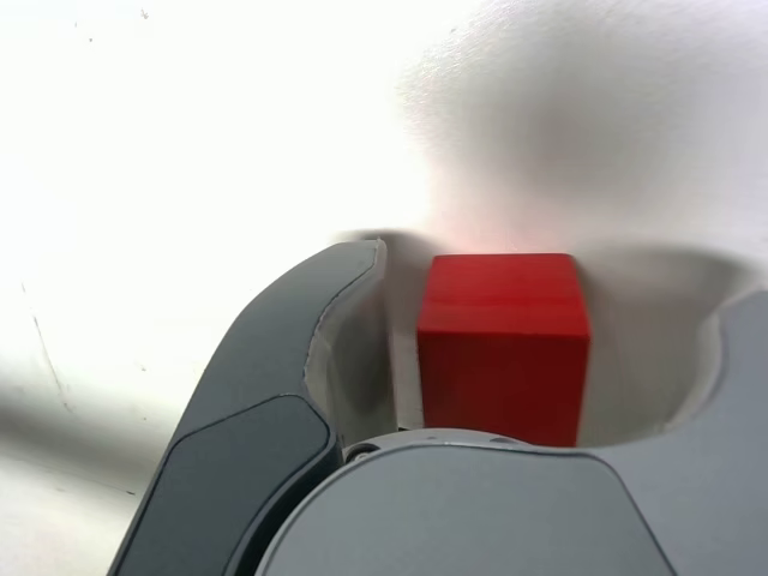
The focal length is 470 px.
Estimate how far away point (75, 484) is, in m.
0.269
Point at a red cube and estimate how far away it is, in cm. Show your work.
Location: (502, 318)
Opposite edges: (419, 350), (588, 350)
Span in the image = 588 − 419 = 169 px
Real span ≈ 3.8 cm
Depth = focal length × real span / span in the image = 470 × 3.8 / 169 = 10.6 cm
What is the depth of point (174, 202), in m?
0.154
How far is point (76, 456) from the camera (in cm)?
25.3
